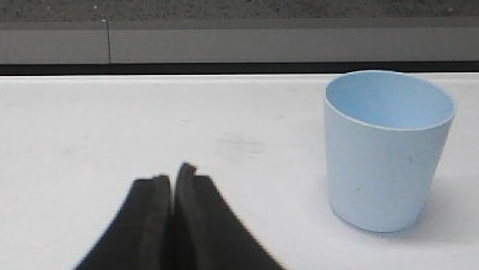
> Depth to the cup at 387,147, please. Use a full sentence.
The depth of the cup at 387,147 is 34.4 cm.
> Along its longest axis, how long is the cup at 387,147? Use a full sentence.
The overall length of the cup at 387,147 works out to 10.4 cm.
